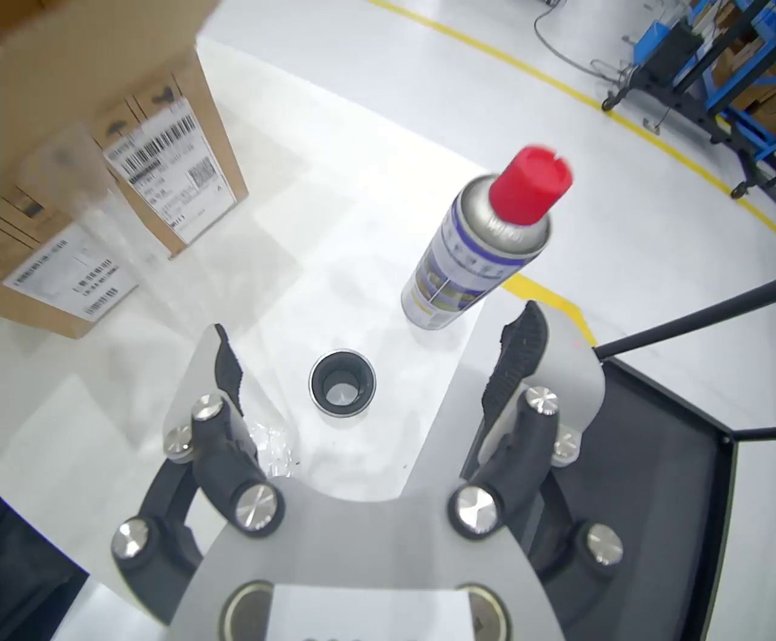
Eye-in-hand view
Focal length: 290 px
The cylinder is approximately five centimetres in width.
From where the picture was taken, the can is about seventeen centimetres away.
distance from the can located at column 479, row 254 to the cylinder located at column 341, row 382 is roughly eighteen centimetres
